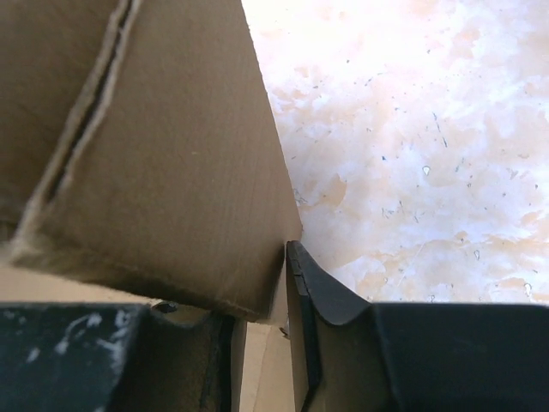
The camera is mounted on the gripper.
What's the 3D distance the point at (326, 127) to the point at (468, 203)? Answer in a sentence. Taking depth into account, the point at (326, 127) and the point at (468, 203) are 9.9cm apart.
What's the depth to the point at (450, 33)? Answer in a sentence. The camera sees the point at (450, 33) at a depth of 22.3cm.
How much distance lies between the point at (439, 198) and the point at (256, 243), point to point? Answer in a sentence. In the real scene, the point at (439, 198) and the point at (256, 243) are separated by 13.8cm, point to point.
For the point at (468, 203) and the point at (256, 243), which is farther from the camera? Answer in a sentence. Of the two, the point at (468, 203) and the point at (256, 243), the farther is the point at (468, 203).
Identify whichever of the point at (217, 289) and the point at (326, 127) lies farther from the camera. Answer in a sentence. Of the point at (217, 289) and the point at (326, 127), the camera is farther from the point at (326, 127).
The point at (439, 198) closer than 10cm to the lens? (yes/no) No
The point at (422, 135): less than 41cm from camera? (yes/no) Yes
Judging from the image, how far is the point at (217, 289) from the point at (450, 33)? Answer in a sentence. The actual distance between the point at (217, 289) and the point at (450, 33) is close to 23.9cm.
